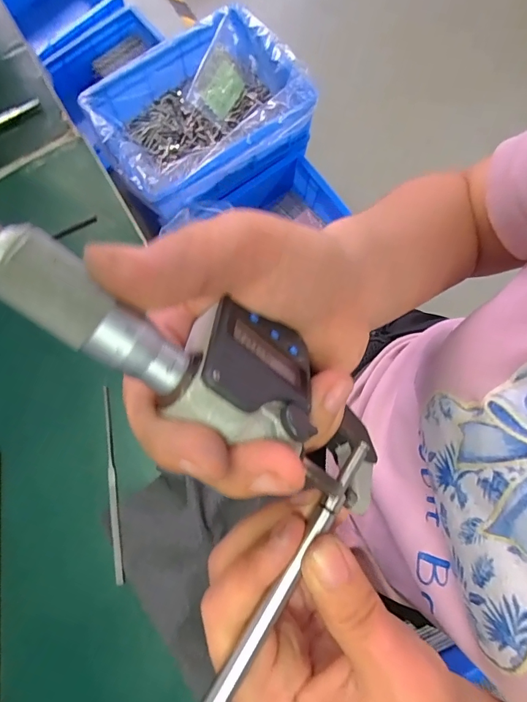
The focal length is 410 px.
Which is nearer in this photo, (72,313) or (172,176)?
(72,313)

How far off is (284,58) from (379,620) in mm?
971

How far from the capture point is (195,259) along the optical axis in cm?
10.9

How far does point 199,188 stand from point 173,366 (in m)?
0.795

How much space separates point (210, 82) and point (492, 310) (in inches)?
33.03

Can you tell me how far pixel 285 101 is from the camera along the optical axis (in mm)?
837

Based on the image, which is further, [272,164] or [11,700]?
[272,164]

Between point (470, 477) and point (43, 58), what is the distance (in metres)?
1.391

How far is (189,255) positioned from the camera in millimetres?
108

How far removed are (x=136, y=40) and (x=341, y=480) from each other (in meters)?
1.363

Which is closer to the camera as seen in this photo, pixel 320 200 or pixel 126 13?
pixel 320 200

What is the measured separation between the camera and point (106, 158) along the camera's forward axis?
0.811 meters

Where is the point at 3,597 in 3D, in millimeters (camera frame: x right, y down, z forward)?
(-182, 172, 273)

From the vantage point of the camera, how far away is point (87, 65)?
1074 mm

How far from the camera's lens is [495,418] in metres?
0.198

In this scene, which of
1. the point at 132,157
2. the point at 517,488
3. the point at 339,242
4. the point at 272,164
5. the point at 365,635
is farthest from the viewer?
the point at 272,164

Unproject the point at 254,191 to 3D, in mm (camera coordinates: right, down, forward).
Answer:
(-23, -358, 952)

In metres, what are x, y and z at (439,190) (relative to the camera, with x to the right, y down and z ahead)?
(0.114, -0.104, 0.280)

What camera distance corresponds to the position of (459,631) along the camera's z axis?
0.232 m

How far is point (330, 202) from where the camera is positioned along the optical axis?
933mm

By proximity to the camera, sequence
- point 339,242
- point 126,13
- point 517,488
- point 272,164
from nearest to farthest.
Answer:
point 339,242 < point 517,488 < point 272,164 < point 126,13

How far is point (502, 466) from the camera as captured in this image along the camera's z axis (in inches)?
7.65

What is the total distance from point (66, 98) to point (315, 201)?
72.2 cm
